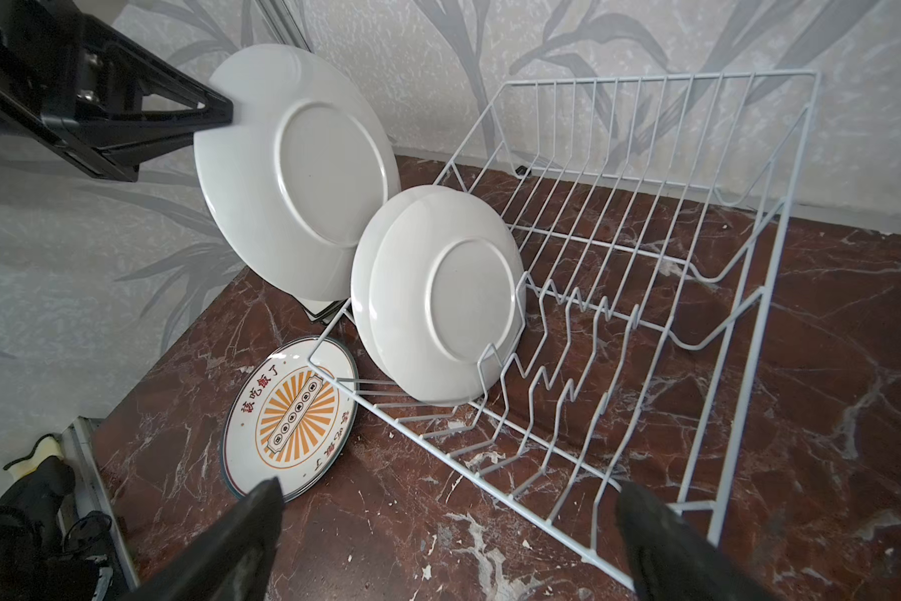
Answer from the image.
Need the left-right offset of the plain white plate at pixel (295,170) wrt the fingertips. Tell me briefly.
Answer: 4.5 inches left, roughly.
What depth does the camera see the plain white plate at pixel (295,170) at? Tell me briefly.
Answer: 10.4 inches.
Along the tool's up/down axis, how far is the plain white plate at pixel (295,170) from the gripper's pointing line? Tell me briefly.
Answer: Go 2.2 inches up.
